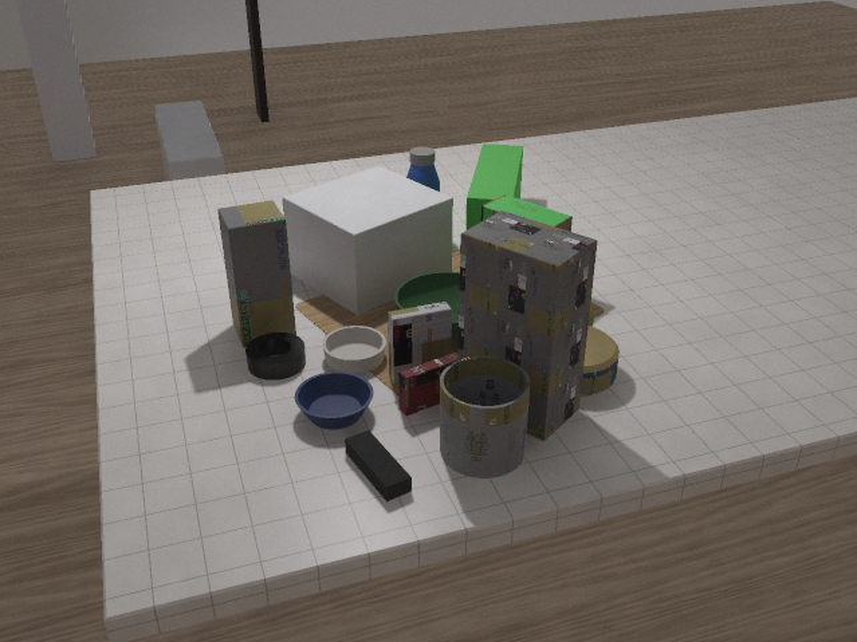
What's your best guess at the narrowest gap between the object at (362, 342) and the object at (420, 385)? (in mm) 67 millimetres
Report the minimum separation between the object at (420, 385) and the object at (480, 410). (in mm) 39 millimetres
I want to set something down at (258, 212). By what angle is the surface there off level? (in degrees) 0°
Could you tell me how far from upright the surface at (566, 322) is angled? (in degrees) 0°
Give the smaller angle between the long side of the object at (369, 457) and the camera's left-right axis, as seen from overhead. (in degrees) 58°
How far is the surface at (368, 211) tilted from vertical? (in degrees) 90°
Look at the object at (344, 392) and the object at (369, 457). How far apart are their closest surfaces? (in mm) 21 millimetres
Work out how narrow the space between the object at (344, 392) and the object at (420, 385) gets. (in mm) 23 millimetres
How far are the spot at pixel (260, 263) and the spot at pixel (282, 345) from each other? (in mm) 87 millimetres
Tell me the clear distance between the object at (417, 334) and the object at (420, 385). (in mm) 24 millimetres
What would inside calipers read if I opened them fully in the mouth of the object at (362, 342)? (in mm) 58 millimetres
